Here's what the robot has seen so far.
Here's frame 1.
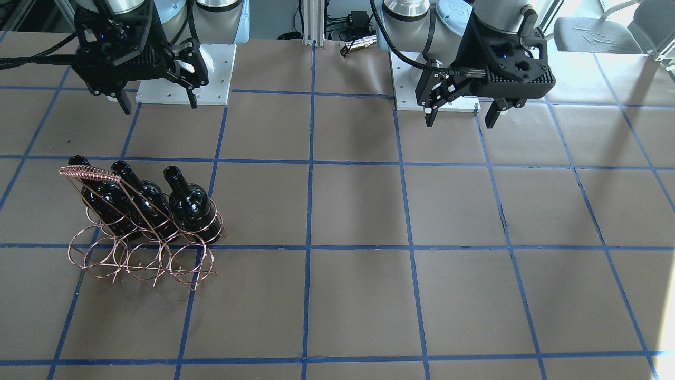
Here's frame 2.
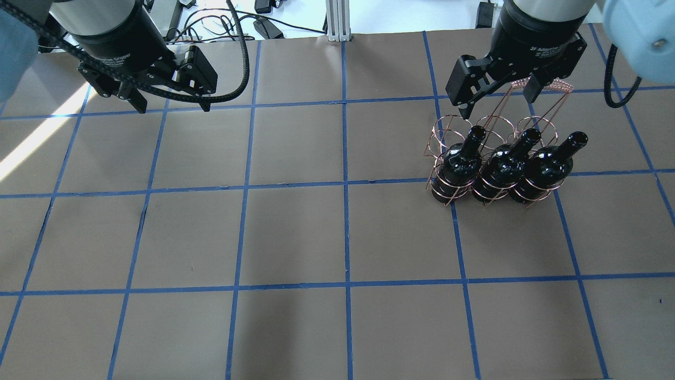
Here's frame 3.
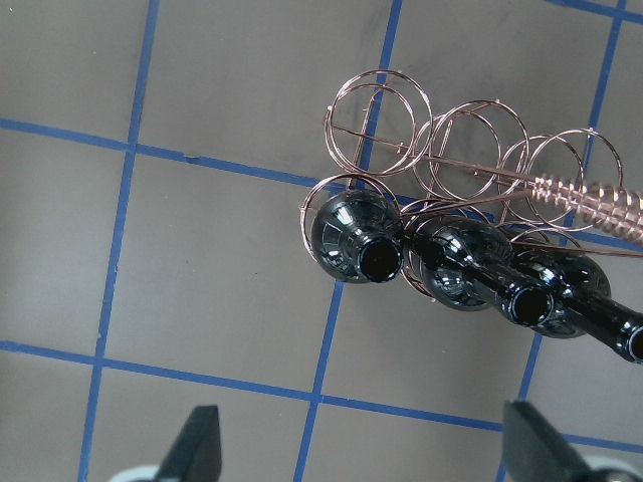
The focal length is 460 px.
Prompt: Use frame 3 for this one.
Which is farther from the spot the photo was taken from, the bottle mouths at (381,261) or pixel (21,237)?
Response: Pixel (21,237)

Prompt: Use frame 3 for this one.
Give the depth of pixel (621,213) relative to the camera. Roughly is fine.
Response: 194 mm

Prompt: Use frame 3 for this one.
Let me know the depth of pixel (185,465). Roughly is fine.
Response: 110 mm

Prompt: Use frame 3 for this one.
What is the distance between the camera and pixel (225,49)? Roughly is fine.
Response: 476 mm

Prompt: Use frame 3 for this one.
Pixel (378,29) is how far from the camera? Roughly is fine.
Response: 479 mm

